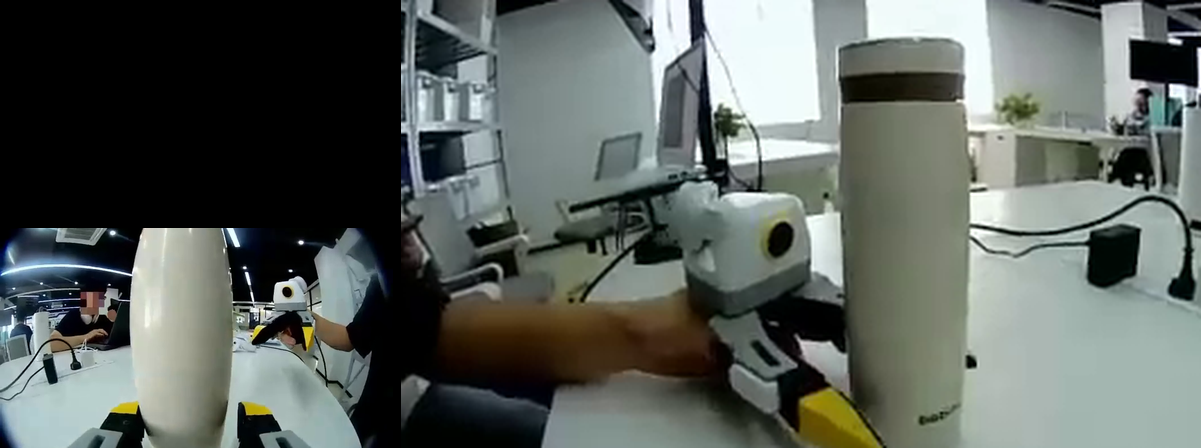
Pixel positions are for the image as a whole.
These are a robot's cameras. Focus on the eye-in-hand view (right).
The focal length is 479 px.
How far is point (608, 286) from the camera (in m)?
0.58
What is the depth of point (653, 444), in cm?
27.6
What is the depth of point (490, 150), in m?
2.49
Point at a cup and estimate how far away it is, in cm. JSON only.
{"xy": [902, 247], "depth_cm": 21.4}
